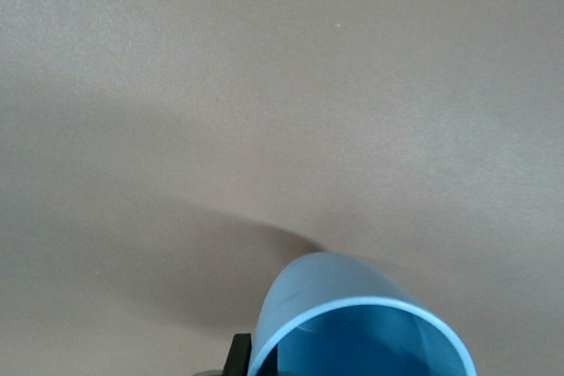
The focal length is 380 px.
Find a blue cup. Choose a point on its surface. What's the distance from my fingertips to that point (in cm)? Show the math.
Where the fingertips would meet: at (254, 372), depth ≈ 16.4 cm
Blue cup: at (340, 324), depth ≈ 22.4 cm
Forward = object depth − fingertip depth = 22.4 − 16.4 = 6.0 cm
Right of the fingertips ≈ 4.7 cm
Down from the fingertips ≈ -0.6 cm
Distance = √(forward² + right² + down²) = √(6.0² + 4.7² + (-0.6)²) = 7.6 cm
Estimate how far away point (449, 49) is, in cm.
20.2
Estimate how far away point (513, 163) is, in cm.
21.8
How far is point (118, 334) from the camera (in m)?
0.236
